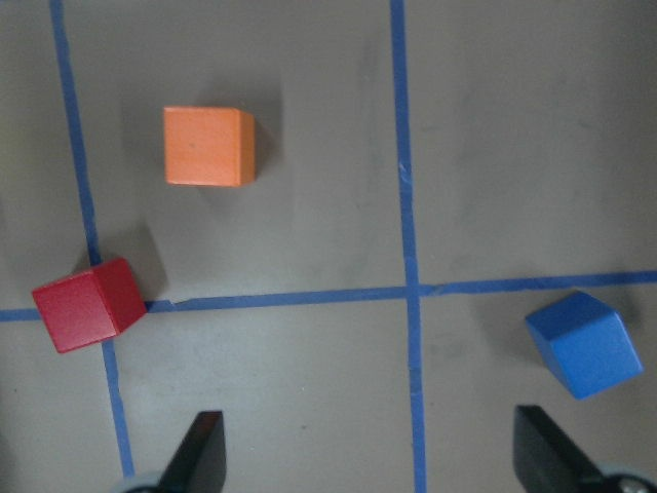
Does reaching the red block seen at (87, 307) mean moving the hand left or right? Left
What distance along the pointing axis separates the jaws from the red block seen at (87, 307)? 6.7 in
